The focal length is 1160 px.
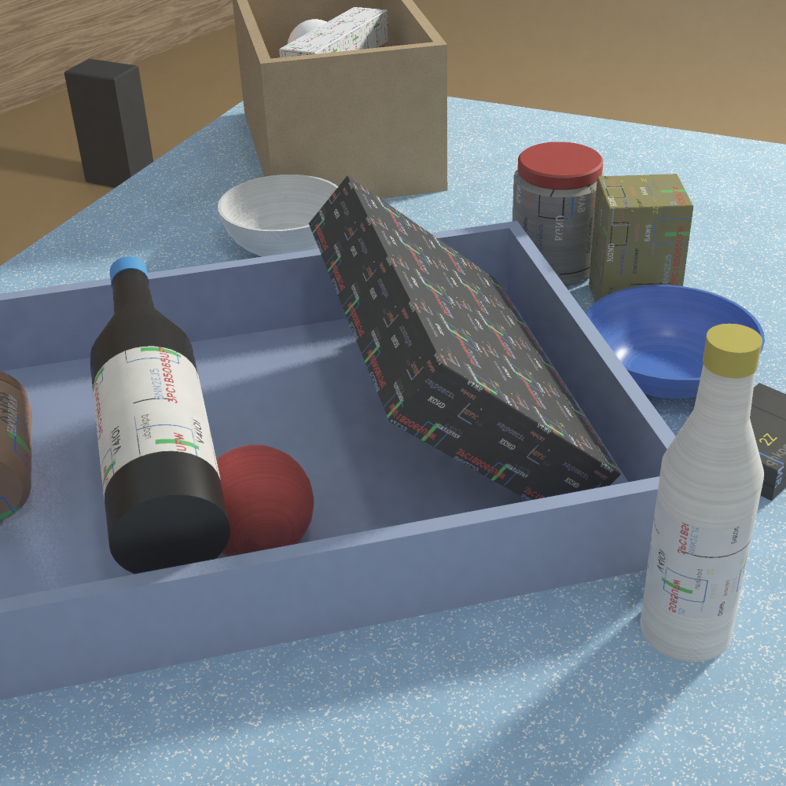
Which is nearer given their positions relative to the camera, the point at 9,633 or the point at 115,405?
the point at 9,633

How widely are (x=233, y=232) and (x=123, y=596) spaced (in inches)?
21.19

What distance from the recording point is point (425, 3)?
459.3 cm

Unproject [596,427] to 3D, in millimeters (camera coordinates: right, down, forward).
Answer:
(167, 28, 949)

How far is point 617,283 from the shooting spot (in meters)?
1.077

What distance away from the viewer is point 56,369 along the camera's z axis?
41.38 inches

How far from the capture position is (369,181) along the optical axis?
130.8cm

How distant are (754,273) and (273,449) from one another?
1.915ft

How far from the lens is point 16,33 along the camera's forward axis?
3710mm

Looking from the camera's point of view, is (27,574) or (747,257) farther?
(747,257)

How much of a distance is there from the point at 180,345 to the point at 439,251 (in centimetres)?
26.8

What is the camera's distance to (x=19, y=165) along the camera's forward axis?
11.269ft

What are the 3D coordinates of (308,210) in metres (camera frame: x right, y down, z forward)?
(-0.092, -0.199, 1.262)

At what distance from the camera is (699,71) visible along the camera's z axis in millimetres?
3904

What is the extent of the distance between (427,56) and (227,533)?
68.3cm

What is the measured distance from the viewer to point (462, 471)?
916mm

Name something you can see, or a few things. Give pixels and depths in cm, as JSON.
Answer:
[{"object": "box", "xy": [453, 352], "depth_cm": 79.0}, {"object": "jar", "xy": [559, 203], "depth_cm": 109.4}]

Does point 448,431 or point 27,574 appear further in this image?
point 27,574
